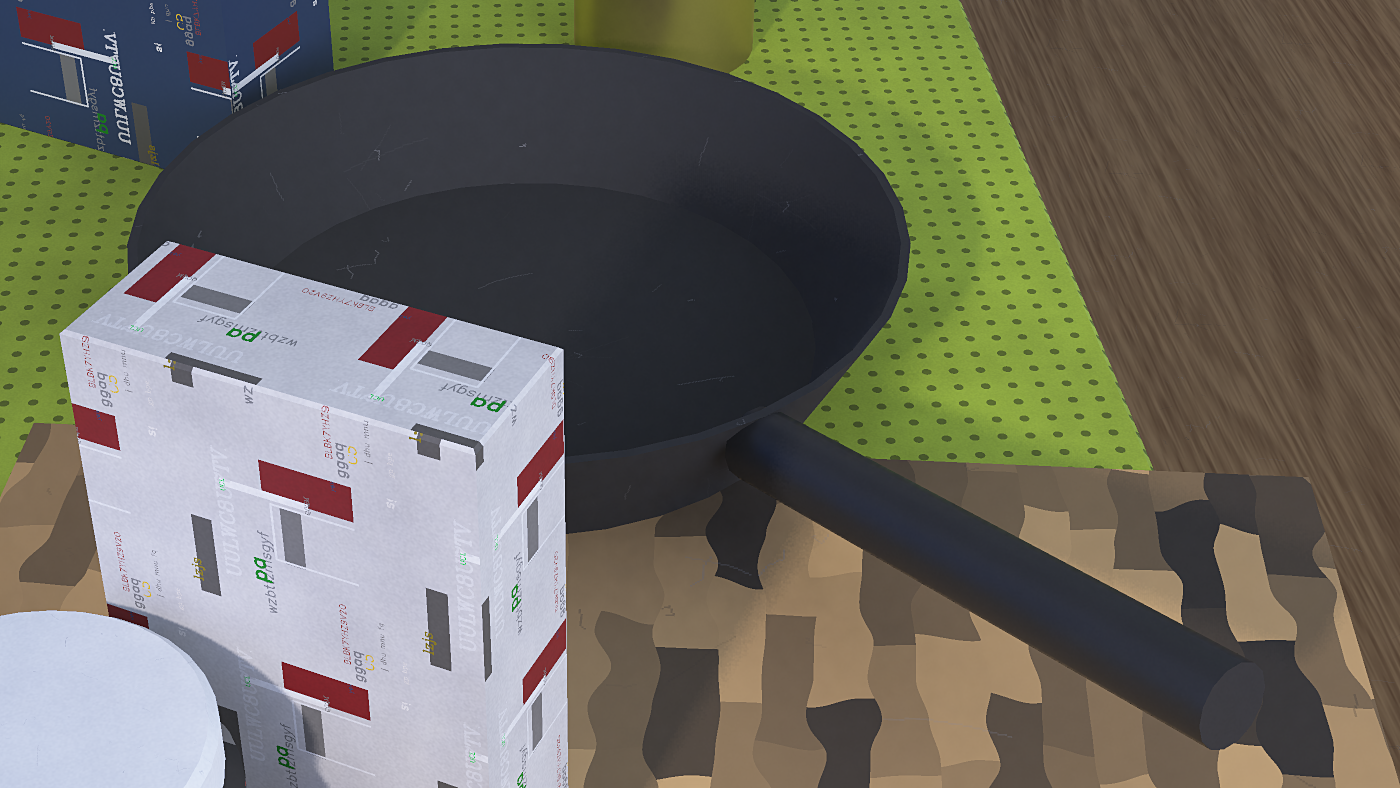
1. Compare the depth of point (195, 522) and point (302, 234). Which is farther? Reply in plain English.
The farther one is point (302, 234).
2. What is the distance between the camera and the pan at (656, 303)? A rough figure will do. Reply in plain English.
Its depth is about 29 inches.
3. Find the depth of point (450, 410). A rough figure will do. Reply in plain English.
I'd say 16 inches.
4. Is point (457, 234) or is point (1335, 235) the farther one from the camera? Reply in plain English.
It's point (1335, 235).
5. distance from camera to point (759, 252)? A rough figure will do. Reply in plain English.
I'd estimate 30 inches.
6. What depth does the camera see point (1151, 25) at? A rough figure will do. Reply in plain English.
I'd say 95 inches.
